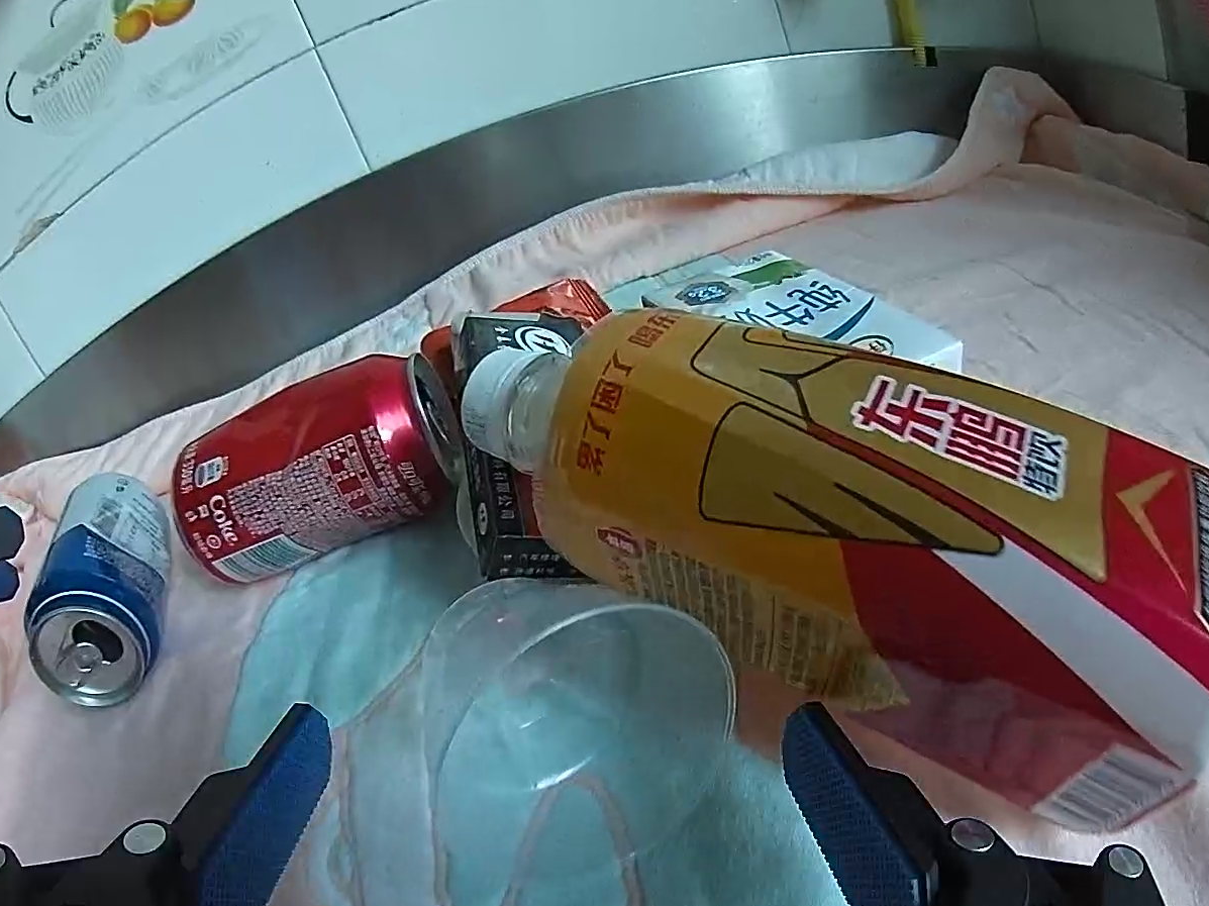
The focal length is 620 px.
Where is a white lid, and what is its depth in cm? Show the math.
Position in the image: (500, 372)
Edge pixels: (479, 447), (512, 348)
Size in pixels = √((512 − 479)² + (447 − 348)²) = 104 px
True size ≈ 2.7 cm
Distance from the camera = focal length × true size / size in pixels = 620 × 2.7 / 104 = 16.1 cm
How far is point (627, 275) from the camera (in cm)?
34.4
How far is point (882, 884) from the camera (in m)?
0.07
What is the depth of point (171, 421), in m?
0.38
